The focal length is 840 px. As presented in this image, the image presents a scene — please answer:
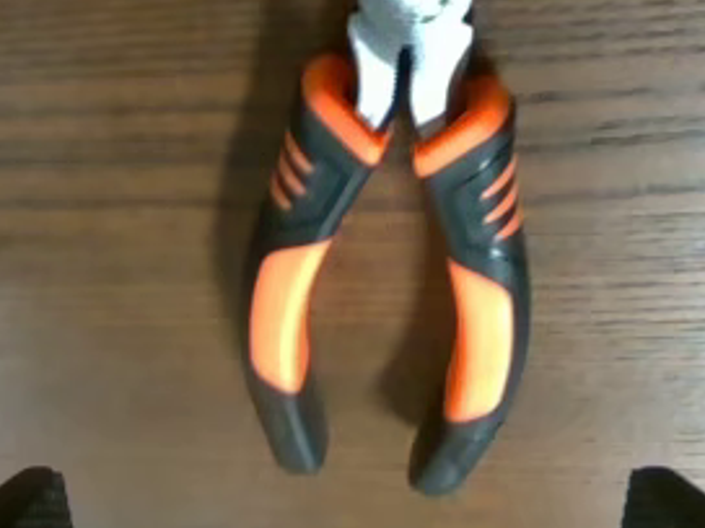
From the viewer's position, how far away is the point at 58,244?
17.5cm

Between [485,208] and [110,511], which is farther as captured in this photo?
[110,511]

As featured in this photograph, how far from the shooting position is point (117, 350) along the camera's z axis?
0.628ft

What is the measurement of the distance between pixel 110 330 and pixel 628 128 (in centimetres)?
11.7

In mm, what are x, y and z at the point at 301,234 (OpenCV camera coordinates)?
(-9, -5, 143)

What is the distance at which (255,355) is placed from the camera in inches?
6.36

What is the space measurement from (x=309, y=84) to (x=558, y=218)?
5.3 cm

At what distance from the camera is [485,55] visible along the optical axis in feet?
0.45

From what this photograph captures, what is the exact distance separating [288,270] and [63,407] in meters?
0.09

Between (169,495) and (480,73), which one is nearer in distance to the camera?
(480,73)

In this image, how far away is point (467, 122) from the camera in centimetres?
12.8

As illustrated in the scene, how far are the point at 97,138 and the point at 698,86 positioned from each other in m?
0.11

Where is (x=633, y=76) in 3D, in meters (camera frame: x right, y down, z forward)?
(0.046, -0.031, 0.136)

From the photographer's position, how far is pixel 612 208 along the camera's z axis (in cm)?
15.1

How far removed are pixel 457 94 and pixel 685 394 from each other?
8.5 centimetres

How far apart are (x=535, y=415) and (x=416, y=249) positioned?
4.9cm

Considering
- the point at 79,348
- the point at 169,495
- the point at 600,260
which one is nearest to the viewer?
the point at 600,260

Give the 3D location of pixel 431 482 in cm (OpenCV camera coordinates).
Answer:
(1.6, 4.5, 17.8)

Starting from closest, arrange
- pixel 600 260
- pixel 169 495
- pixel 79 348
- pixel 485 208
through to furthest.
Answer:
pixel 485 208 → pixel 600 260 → pixel 79 348 → pixel 169 495

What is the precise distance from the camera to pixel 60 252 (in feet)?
0.58

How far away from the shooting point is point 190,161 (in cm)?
15.8

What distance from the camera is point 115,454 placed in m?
0.21

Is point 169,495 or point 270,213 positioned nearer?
point 270,213
